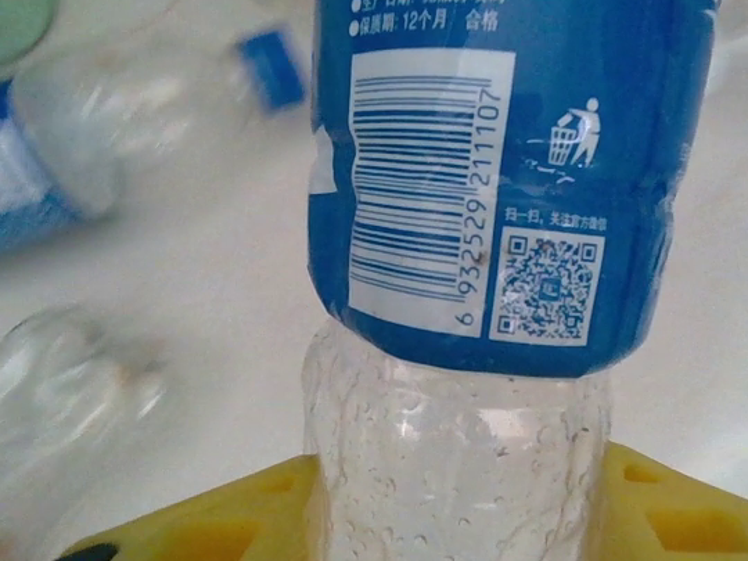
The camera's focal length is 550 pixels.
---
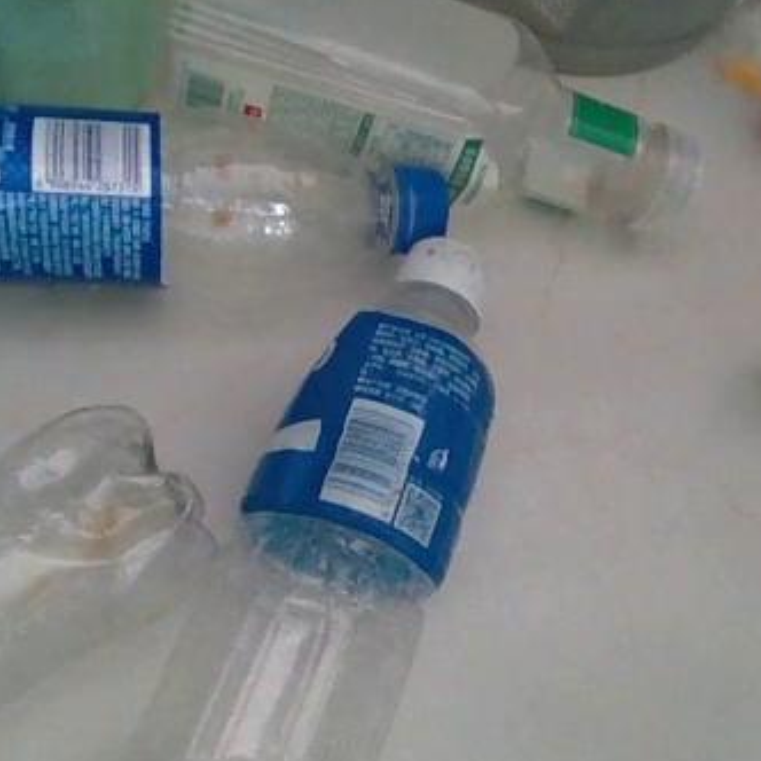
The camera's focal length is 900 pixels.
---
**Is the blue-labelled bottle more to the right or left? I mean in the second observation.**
left

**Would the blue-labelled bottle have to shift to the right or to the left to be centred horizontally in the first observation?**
left

